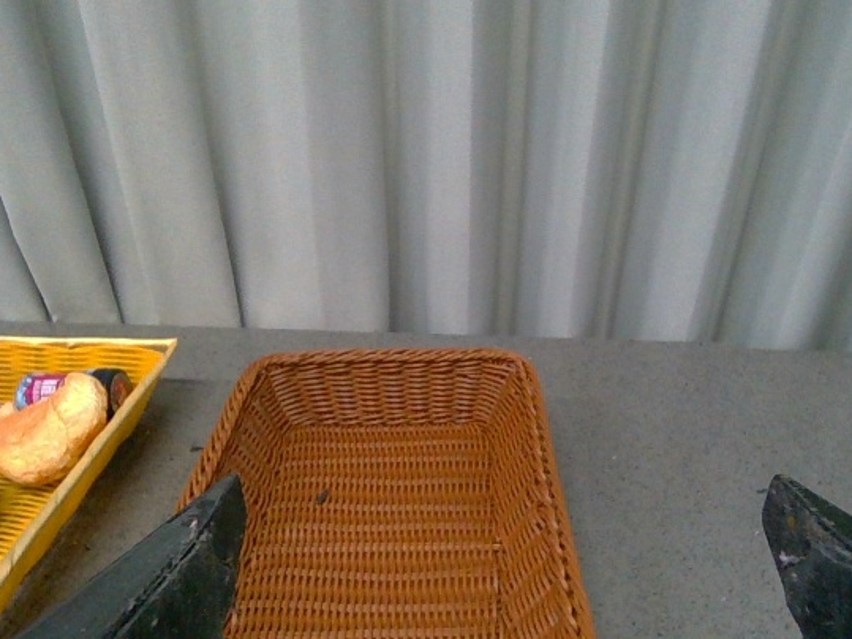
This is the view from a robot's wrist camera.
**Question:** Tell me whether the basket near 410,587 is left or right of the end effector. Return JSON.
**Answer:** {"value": "left"}

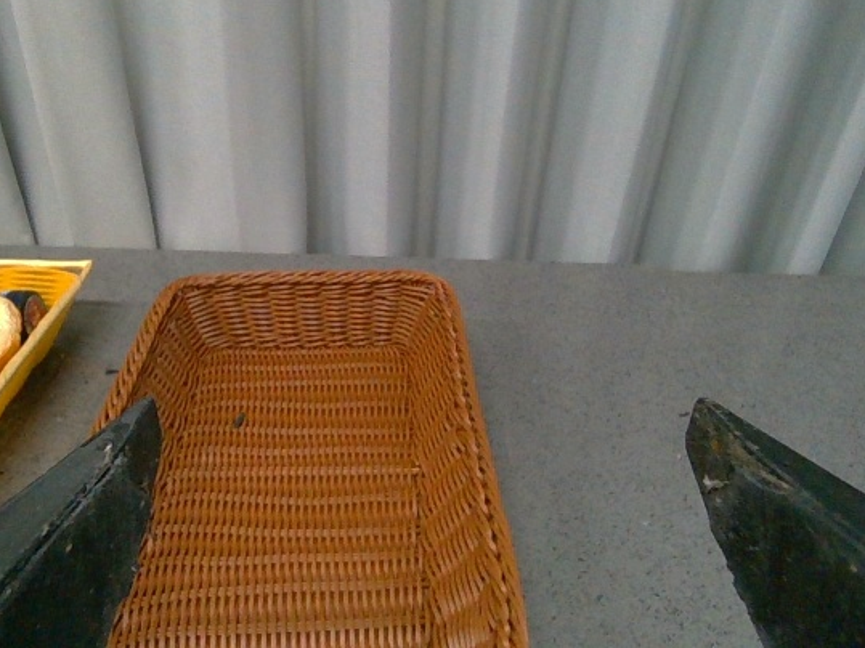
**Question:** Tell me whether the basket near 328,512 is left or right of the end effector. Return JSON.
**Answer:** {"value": "left"}

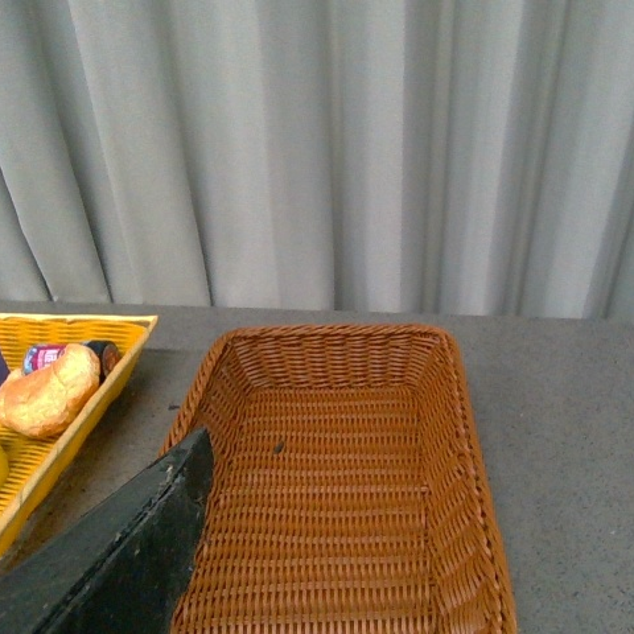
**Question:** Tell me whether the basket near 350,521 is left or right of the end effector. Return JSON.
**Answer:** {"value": "left"}

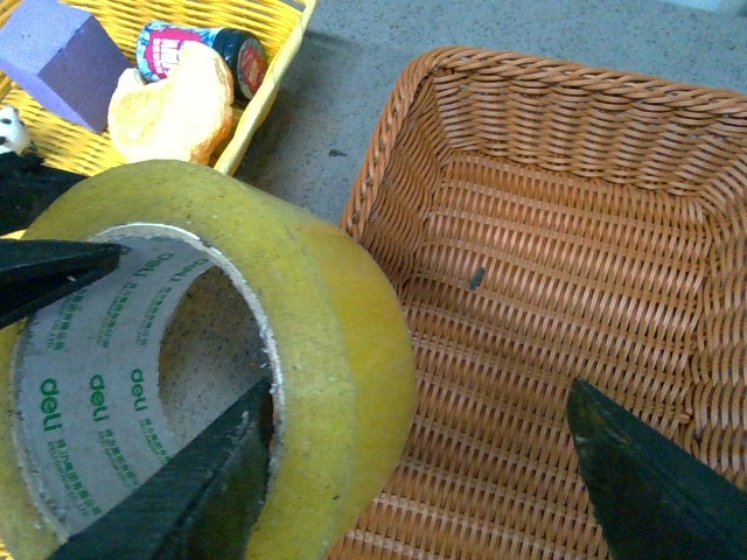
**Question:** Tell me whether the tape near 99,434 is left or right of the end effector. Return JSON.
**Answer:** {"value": "left"}

